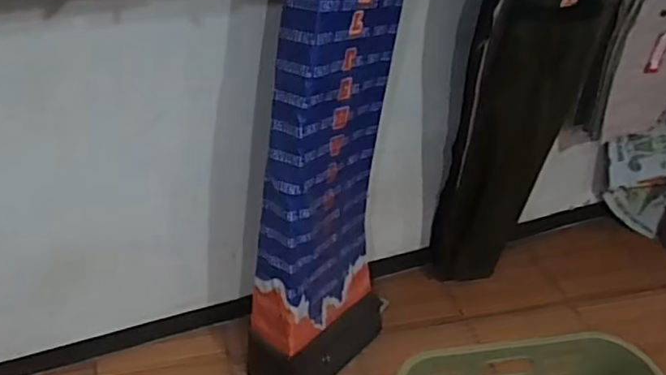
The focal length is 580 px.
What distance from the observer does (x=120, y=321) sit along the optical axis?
171.6 cm

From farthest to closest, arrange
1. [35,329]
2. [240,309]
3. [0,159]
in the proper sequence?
1. [240,309]
2. [35,329]
3. [0,159]

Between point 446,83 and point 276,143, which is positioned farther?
point 446,83

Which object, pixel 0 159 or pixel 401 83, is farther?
pixel 401 83

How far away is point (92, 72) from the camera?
141.2cm

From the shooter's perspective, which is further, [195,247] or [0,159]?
[195,247]

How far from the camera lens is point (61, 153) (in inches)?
57.75

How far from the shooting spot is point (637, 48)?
70.33 inches

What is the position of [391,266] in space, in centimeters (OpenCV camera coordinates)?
(20.0, 27.5, 207.7)

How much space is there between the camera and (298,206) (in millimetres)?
1446

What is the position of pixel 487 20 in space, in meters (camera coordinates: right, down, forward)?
(0.406, -0.441, 1.560)

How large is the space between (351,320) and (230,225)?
1.547ft

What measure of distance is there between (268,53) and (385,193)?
65.7 centimetres

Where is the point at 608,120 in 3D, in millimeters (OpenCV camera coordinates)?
(897, -222, 1991)

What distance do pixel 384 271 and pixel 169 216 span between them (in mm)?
800

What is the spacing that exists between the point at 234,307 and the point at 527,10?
119.5 centimetres

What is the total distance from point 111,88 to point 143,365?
2.751 ft

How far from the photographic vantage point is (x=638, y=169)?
2248 mm

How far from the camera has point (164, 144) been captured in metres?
1.59

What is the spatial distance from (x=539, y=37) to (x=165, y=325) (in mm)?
1356

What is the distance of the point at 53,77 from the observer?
1.37 metres

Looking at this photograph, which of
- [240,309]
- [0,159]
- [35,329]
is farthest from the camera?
[240,309]

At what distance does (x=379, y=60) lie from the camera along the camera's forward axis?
60.48 inches
